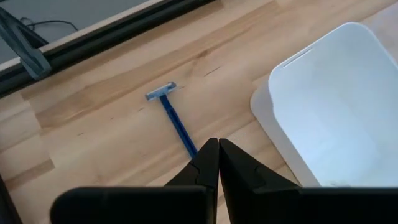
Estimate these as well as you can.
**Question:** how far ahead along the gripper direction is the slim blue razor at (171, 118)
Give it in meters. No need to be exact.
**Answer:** around 0.15m

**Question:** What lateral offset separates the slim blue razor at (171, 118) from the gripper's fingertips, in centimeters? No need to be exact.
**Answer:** 5cm to the left

